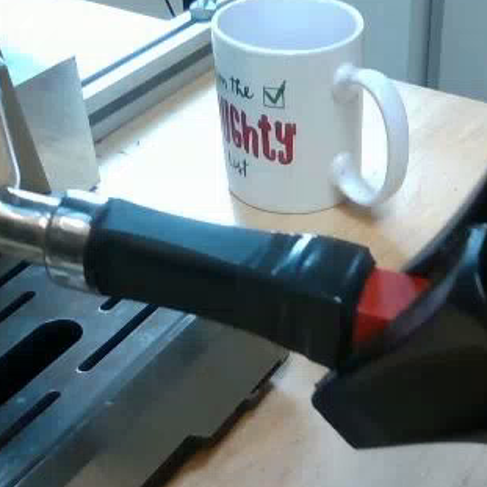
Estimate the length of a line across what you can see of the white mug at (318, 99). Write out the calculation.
Real span ~ 9.8 cm
Edges: (222, 109), (396, 92)
Apparent span = sqrt((396 - 222)**2 + (109 - 92)**2) = 175 px
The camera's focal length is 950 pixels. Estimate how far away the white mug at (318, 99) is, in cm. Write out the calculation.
Distance = focal length * real span / apparent span = 950 * 9.8 / 175 = 53.2 cm
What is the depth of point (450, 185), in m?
0.572
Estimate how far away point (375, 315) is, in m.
0.231
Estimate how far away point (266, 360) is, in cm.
41.3
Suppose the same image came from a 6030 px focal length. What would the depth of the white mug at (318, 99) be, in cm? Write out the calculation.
Distance = focal length * real span / apparent span = 6030 * 9.8 / 175 = 337.7 cm
